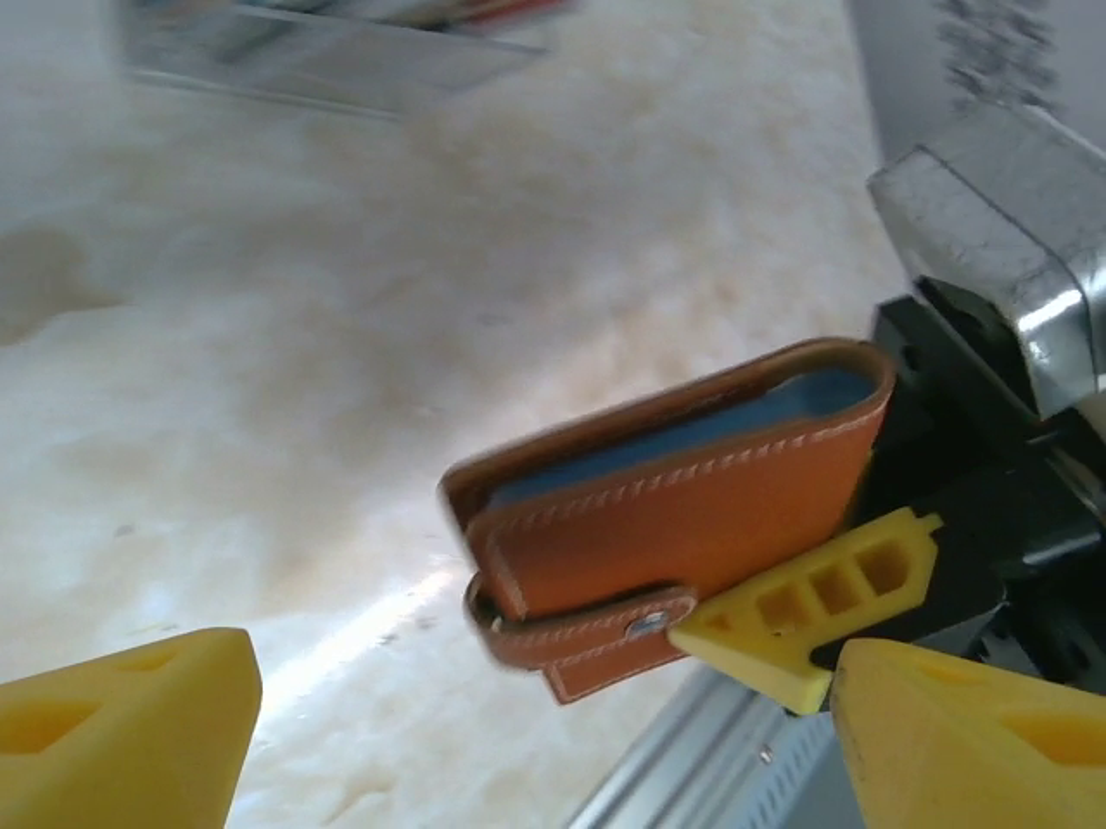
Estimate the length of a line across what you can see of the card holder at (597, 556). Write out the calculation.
True size ~ 8.0 cm
Edges: (467, 600), (868, 454)
Apparent size = sqrt((868 - 467)**2 + (600 - 454)**2) = 427 px
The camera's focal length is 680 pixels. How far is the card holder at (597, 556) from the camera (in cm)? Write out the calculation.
Depth = focal length * true size / apparent size = 680 * 8.0 / 427 = 12.7 cm
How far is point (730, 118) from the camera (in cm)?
41.2
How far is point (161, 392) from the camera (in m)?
0.203
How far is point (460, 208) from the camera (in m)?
0.278
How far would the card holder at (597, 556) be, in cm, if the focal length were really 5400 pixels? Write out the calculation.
Depth = focal length * true size / apparent size = 5400 * 8.0 / 427 = 101.2 cm
